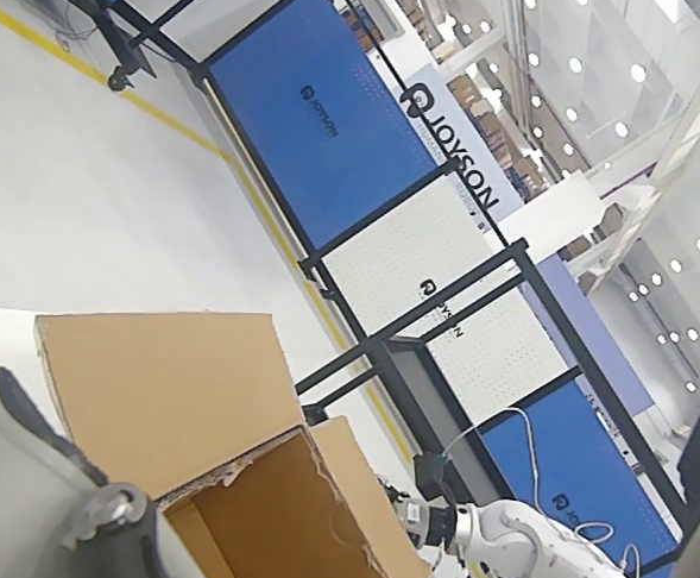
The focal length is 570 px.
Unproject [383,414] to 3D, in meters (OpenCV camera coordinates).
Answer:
(0.186, 0.715, 3.226)

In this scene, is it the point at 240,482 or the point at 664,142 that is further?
the point at 664,142

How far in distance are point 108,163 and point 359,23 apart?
2.00 metres

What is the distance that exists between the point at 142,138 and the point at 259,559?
2.46 m

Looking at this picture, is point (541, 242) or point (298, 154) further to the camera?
point (541, 242)

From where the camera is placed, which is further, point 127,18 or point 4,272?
point 127,18

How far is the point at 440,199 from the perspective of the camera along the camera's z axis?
3.27 metres

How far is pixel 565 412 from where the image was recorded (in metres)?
2.92

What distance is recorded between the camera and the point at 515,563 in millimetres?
735

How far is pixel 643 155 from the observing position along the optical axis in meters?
5.38

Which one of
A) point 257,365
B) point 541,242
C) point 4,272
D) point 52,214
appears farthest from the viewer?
point 541,242

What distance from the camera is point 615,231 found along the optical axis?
5994mm

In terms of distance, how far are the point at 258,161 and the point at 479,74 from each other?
3.54 m

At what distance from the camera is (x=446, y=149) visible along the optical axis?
133.32 inches

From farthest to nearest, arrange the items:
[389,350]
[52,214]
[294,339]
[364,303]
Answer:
[364,303]
[294,339]
[52,214]
[389,350]

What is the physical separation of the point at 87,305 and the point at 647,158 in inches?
211.26

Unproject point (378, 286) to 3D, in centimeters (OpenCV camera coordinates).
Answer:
(16.6, -1.6, 333.1)

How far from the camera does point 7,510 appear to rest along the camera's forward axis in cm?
8.6

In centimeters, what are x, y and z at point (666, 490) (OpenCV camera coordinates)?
(59.7, 38.0, 97.2)

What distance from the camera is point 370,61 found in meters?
3.53

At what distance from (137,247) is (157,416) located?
1852mm

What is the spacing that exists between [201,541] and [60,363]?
35.0cm

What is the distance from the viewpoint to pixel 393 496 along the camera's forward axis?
2.741ft
